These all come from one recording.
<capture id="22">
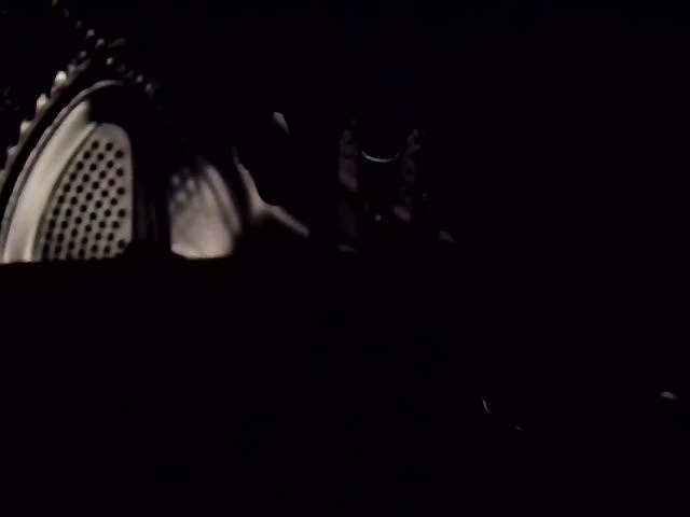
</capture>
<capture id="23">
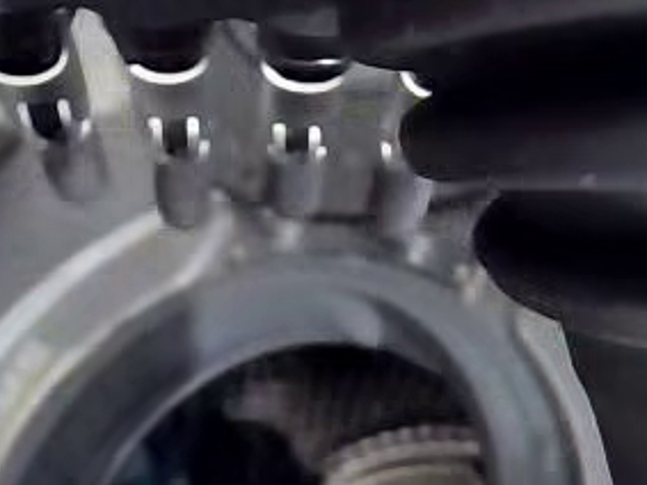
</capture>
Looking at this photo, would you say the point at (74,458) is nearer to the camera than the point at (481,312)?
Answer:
No.
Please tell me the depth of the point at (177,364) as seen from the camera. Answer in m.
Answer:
0.465
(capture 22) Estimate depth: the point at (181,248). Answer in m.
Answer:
0.159
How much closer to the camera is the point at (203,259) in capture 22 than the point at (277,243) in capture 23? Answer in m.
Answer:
0.371
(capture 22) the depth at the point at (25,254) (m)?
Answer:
0.237
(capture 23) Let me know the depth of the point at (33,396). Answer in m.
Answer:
0.452
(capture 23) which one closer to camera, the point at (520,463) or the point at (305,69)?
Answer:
point at (305,69)
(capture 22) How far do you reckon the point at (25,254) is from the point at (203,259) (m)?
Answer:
0.253
